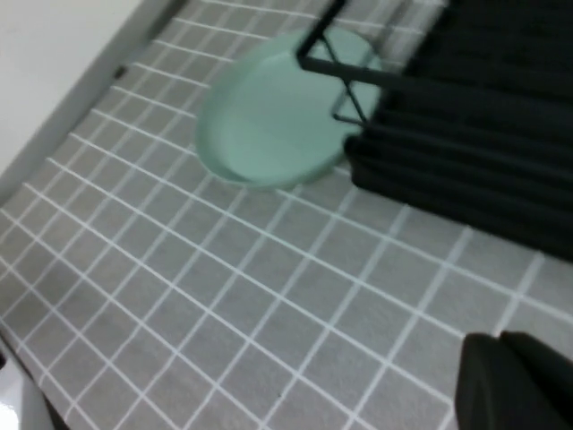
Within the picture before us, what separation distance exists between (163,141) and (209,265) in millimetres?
153

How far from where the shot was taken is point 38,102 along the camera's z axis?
0.622 meters

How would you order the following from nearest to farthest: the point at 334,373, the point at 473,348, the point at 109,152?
the point at 473,348 → the point at 334,373 → the point at 109,152

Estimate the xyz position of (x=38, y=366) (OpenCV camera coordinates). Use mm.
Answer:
(-192, 116, 434)

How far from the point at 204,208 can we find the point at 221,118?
0.301ft

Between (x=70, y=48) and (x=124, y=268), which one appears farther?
(x=70, y=48)

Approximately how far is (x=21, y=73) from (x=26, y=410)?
38.8cm

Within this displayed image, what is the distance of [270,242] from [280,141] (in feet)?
0.305

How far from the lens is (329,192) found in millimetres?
406

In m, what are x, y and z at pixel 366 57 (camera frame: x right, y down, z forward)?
(0.073, -0.136, 0.449)

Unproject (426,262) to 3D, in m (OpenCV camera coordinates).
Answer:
(0.096, 0.027, 0.350)

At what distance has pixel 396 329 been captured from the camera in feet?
1.108

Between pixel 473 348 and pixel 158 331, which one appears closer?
pixel 473 348

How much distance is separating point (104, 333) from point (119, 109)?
0.809ft

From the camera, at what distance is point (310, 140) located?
0.435 meters

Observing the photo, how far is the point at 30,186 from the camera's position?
0.560 m

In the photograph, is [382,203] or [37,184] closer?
[382,203]

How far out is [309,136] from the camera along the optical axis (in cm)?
43.7

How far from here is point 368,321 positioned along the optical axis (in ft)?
1.138

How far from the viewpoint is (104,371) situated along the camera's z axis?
1.340 feet

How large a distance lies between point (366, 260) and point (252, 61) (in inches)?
9.44

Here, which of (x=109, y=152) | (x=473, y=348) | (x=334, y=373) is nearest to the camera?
(x=473, y=348)

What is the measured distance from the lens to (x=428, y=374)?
0.318 m
